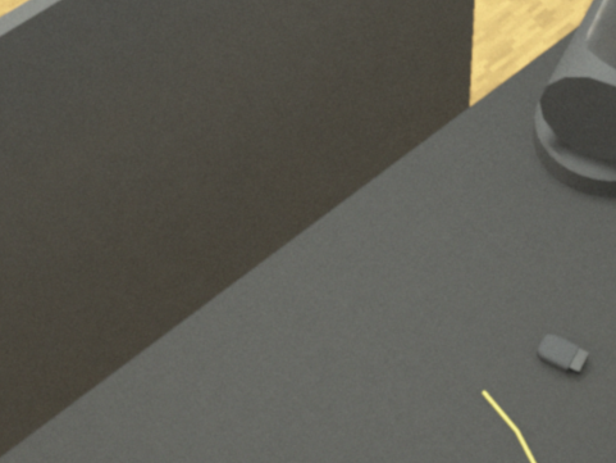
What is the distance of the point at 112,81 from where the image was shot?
3.678 feet

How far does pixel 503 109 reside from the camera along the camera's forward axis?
114.2cm

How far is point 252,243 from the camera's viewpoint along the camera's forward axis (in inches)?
59.31

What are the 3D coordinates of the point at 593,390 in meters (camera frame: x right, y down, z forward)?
(0.246, 0.137, 0.971)

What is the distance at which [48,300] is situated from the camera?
4.227ft

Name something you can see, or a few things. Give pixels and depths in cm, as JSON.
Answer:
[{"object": "plug", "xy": [561, 354], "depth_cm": 97.6}]

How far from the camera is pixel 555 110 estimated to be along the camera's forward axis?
101.9 cm

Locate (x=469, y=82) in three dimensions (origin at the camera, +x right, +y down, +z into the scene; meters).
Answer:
(0.233, -0.214, 1.618)

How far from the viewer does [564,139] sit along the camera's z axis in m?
1.04

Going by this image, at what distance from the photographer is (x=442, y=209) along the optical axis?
108.4 centimetres

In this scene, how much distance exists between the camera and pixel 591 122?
1.01 meters
